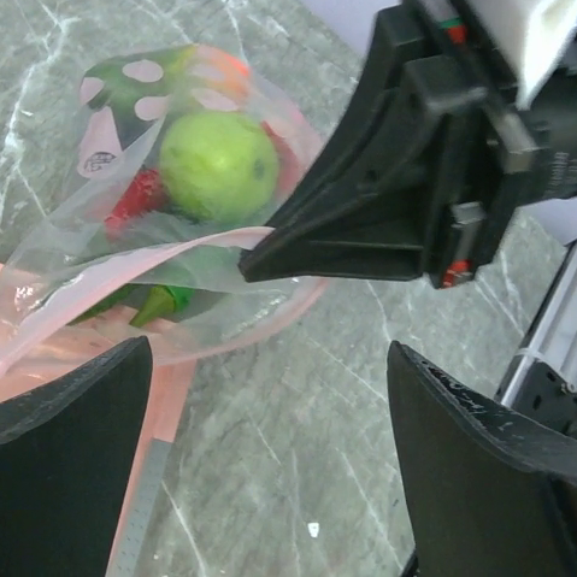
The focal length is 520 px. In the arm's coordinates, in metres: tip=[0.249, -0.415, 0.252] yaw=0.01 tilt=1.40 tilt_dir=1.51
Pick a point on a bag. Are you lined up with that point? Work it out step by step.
Bag: at (200, 146)
Where the gripper would land if it went straight down: (172, 450)
Gap right in the picture ~ -0.008 m, ignoring height (the point only appears right of the landing spot because of the viewpoint)
Gap up in the picture ~ 0.187 m
Picture right, in the arm's axes = (cos(yaw), sin(yaw)) = (cos(0.01), sin(0.01)) = (1.000, 0.010)
Picture up, in the arm's axes = (-sin(yaw), cos(yaw)) = (-0.010, 1.000)
Move = gap right * picture right + gap up * picture up = -0.008 * (1.000, 0.010) + 0.187 * (-0.010, 1.000) = (-0.010, 0.187) m
Target = tip + move = (0.249, -0.415) + (-0.010, 0.187) = (0.239, -0.228) m
Length of the move = sqrt((-0.010)**2 + 0.187**2) = 0.187 m
Lined up (within 0.02 m)? 0.187 >= 0.02, so no
